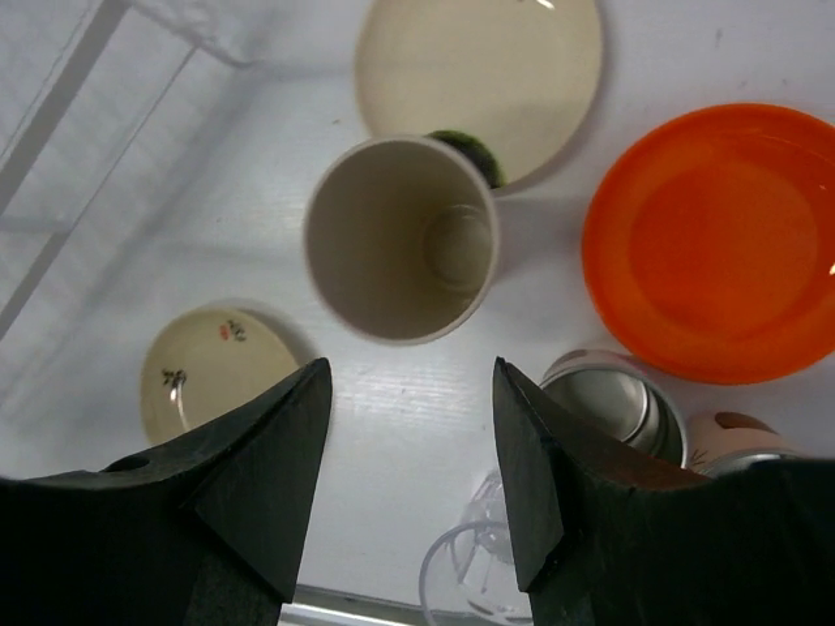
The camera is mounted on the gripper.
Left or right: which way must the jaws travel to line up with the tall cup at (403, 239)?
left
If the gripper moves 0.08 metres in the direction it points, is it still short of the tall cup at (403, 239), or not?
yes
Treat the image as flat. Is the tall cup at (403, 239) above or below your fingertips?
above
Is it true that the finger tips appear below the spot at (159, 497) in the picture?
no
